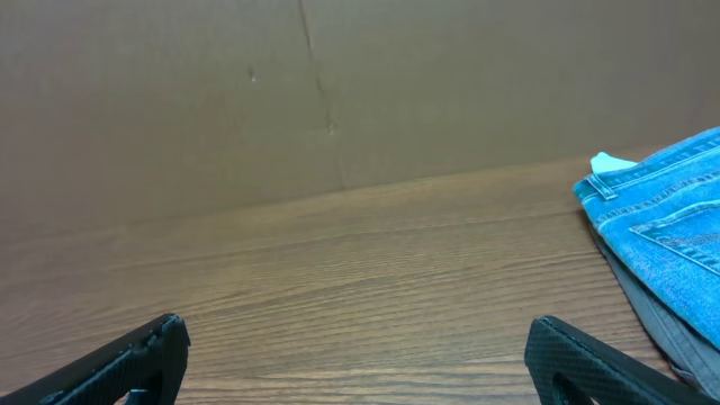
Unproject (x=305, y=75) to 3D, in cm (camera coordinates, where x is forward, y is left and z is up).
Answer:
(56.6, 8.0, 19.4)

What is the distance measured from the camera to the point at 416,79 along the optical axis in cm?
55.3

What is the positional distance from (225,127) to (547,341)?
23.99 inches

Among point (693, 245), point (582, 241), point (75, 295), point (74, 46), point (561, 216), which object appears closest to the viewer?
point (693, 245)

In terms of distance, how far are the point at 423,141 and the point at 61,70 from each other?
60.2cm

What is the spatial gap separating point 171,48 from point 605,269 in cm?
64.3

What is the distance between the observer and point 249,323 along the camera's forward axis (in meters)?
0.39

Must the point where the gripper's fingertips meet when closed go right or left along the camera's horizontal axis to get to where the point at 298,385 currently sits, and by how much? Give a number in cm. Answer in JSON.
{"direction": "left", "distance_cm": 4.8}

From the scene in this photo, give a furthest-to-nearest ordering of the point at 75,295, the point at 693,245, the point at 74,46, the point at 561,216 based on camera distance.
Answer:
the point at 74,46 → the point at 75,295 → the point at 561,216 → the point at 693,245

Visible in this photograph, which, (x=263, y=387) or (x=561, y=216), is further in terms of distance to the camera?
(x=561, y=216)

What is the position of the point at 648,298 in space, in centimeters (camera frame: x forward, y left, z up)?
(29.0, -23.4, -7.8)

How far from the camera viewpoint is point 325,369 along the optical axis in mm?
312

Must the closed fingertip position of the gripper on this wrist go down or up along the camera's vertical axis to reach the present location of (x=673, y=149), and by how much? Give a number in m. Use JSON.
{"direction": "up", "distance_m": 0.094}

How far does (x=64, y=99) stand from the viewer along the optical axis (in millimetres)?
613

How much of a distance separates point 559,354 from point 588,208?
366 mm

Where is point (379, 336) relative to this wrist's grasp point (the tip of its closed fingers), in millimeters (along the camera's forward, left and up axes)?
(237, -21, -89)

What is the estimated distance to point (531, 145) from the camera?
580mm

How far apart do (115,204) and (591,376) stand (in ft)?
2.67

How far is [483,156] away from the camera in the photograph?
596mm

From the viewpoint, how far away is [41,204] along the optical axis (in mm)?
716

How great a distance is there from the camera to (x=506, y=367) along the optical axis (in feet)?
0.91

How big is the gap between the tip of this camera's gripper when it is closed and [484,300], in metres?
0.28

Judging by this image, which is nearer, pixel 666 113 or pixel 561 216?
pixel 561 216

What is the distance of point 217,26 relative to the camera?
1.781 feet

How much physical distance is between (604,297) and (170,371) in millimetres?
352

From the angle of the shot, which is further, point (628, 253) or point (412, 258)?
point (412, 258)

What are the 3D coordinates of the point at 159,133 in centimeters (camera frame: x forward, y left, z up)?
(62.6, 34.1, 11.7)
